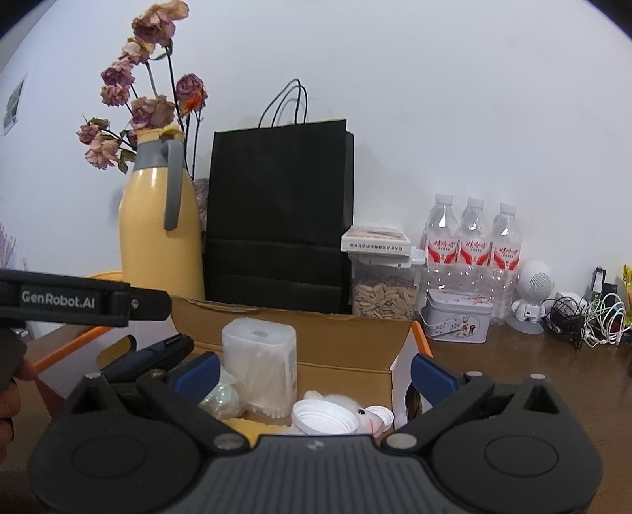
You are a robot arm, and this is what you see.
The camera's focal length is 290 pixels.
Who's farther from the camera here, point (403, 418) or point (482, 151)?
I'd go with point (482, 151).
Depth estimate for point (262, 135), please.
Around 0.443 m.
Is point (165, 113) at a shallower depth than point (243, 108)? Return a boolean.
True
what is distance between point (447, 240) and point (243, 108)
They're about 0.489 m apart.
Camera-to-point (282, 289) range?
It's 0.485 m away.
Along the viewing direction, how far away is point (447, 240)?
The camera is 0.462 m from point (447, 240).
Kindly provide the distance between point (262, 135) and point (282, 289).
About 0.263 m apart.
